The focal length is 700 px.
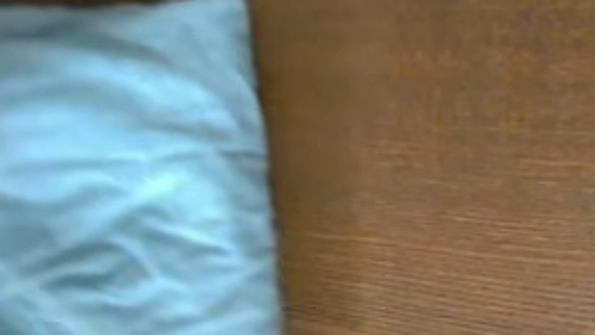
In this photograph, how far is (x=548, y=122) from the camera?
0.238 metres

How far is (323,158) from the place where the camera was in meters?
0.281

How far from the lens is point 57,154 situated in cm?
27.5

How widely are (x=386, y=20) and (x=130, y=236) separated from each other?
0.420 feet

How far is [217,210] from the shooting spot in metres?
0.267

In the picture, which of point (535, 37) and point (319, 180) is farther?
point (319, 180)

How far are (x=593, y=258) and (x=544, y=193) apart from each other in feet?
0.094

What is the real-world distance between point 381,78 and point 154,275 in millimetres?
115

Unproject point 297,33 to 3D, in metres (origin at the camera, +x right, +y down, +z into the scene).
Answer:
(0.001, -0.053, 0.278)

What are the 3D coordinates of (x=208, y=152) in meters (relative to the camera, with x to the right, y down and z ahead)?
(-0.032, -0.006, 0.264)

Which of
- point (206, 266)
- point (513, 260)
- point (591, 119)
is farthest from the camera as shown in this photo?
point (206, 266)

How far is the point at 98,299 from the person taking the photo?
0.286 meters

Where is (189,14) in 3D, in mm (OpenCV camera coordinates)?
(-39, -57, 265)

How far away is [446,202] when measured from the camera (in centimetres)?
26.0

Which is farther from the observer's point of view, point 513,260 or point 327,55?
point 327,55

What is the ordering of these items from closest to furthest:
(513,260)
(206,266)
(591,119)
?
(591,119) < (513,260) < (206,266)

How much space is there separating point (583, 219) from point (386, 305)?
0.085 meters

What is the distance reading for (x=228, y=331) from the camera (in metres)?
0.275

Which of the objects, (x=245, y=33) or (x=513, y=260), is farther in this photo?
(x=245, y=33)

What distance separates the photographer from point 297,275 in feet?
0.968

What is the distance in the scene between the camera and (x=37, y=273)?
0.956 ft

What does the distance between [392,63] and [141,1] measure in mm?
118

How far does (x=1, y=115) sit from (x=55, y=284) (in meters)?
0.069
